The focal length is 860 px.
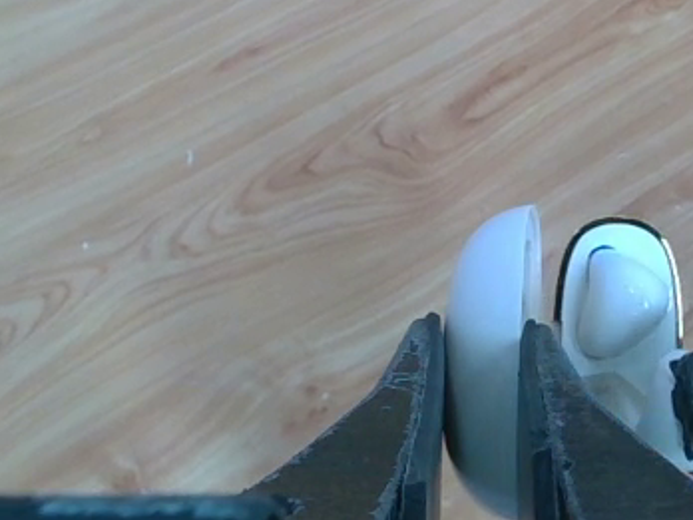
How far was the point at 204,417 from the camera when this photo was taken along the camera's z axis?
0.424 m

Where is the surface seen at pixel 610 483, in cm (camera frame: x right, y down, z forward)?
(2.5, 2.1, 8.0)

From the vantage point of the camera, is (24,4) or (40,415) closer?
(40,415)

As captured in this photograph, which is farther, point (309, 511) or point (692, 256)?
point (692, 256)

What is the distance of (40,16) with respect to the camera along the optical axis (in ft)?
1.494

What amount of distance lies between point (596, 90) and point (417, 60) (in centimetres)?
9.8

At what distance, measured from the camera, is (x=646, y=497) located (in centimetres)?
7.6

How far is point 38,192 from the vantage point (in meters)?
0.441

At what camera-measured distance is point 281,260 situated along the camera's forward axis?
436 millimetres

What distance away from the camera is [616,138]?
0.446m

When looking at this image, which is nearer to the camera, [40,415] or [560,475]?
[560,475]

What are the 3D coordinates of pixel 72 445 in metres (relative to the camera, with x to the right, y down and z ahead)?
(-0.123, 0.085, 0.422)

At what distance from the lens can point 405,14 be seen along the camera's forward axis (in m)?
0.457

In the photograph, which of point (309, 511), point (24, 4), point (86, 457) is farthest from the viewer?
point (24, 4)

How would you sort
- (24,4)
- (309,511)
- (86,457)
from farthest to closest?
(24,4) → (86,457) → (309,511)

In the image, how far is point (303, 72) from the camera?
45.1 cm

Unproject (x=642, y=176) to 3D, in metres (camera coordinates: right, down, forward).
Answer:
(0.158, -0.045, 0.443)

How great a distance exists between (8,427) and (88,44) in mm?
187

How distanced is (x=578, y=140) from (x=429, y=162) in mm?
81

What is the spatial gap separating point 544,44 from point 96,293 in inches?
10.25

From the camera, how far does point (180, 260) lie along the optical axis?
43.6 cm

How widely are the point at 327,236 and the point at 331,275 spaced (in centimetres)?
2.0
